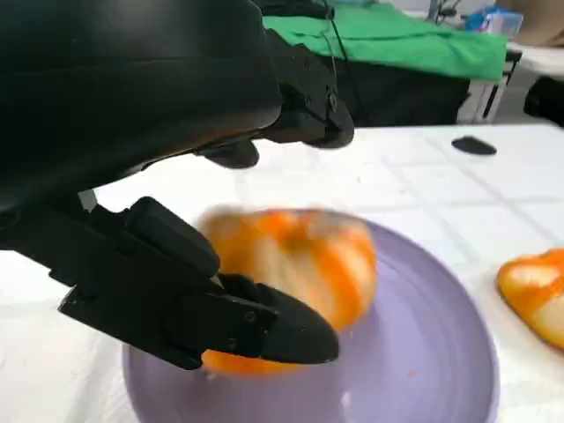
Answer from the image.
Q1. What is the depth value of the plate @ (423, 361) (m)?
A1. Around 0.195 meters

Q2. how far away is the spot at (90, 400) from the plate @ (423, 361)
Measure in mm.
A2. Around 178 millimeters

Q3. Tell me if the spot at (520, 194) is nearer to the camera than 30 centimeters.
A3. No

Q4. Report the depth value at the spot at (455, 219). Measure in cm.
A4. Around 32.6 centimeters

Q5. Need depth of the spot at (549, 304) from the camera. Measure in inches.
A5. Around 8.2 inches

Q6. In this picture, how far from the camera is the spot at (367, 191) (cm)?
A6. Around 36.4 centimeters

